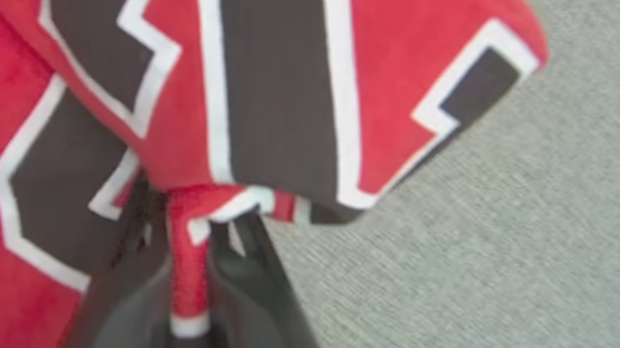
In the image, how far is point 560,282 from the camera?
0.22 m

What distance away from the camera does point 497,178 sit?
0.20 m

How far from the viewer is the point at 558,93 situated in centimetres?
21.7

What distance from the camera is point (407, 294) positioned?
0.627ft

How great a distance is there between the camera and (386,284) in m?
0.19

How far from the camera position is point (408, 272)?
0.19 metres

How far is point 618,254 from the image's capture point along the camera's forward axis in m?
0.23

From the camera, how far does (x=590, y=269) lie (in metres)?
0.23

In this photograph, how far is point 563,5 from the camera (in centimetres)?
21.9
